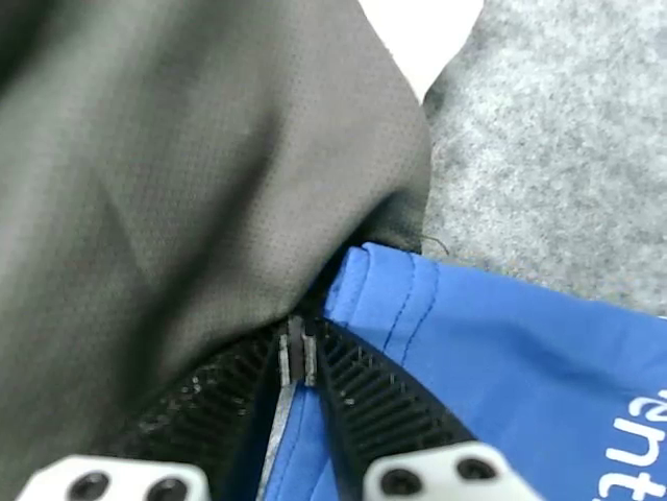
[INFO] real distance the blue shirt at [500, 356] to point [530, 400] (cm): 1.5
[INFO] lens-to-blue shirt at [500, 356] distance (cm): 11.9
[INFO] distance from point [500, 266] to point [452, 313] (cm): 2.6
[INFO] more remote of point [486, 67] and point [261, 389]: point [486, 67]
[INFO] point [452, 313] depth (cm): 11.4
